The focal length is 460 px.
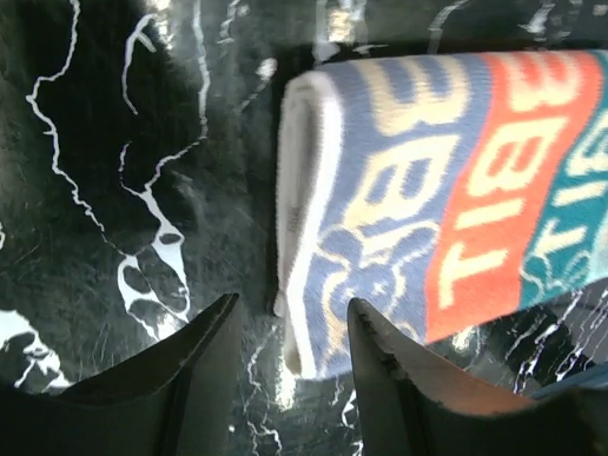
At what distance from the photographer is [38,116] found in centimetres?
12.4

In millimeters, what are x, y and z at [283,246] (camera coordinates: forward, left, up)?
(172, 8, -7)

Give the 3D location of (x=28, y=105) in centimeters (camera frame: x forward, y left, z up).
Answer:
(12.2, 7.3, 3.3)

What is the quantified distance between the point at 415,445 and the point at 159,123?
11.4 cm

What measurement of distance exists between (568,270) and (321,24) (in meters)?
0.199

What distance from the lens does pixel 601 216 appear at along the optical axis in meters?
0.246

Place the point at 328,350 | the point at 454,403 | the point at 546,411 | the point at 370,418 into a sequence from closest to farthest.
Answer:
the point at 546,411 → the point at 454,403 → the point at 370,418 → the point at 328,350

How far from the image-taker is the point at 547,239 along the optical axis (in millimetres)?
233

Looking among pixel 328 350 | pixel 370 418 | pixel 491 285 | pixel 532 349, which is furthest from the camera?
pixel 532 349

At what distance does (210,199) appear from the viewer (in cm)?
16.0

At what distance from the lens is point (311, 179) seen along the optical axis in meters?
0.147

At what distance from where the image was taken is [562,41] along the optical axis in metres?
0.201

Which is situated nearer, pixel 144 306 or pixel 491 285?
pixel 144 306

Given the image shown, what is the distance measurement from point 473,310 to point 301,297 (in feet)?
0.334

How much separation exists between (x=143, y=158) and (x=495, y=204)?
0.144 metres

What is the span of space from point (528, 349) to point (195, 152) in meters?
0.309

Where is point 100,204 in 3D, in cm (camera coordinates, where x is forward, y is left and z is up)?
(14.3, 6.4, 0.7)

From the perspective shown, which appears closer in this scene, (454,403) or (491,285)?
(454,403)

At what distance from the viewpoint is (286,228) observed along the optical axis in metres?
0.167

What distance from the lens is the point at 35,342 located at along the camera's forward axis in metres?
0.156

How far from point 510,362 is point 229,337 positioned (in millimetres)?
288

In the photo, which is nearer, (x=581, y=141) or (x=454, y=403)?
(x=454, y=403)

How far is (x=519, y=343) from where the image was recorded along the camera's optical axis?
0.334 m
